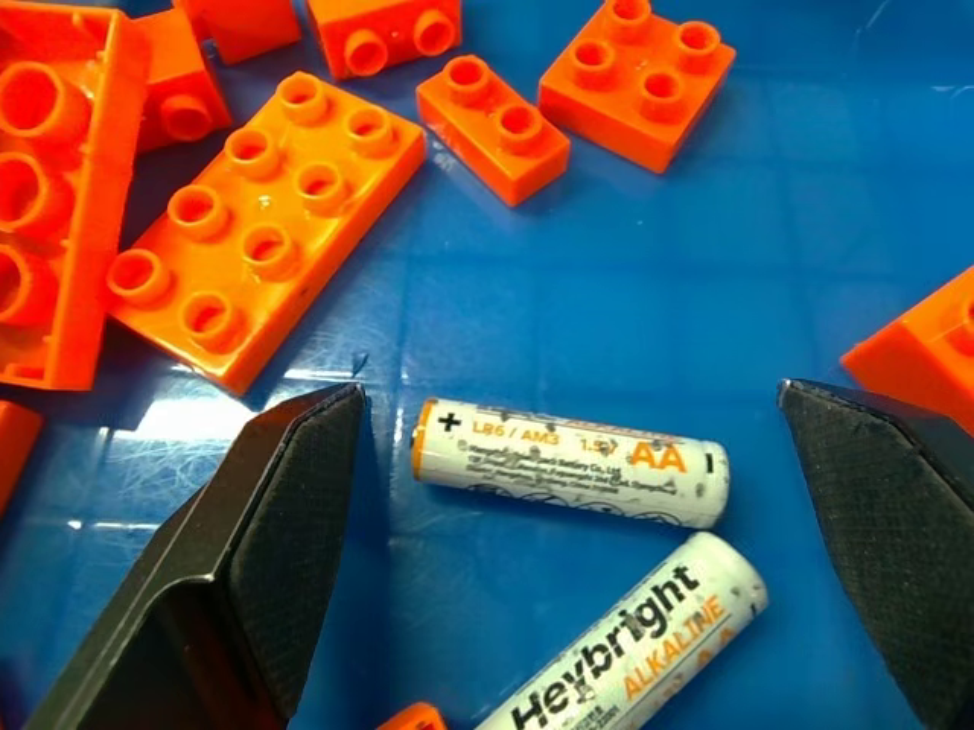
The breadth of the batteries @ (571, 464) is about 1.3 cm.
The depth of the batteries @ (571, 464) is 9.4 cm.
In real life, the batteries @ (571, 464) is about 4.9 cm long.
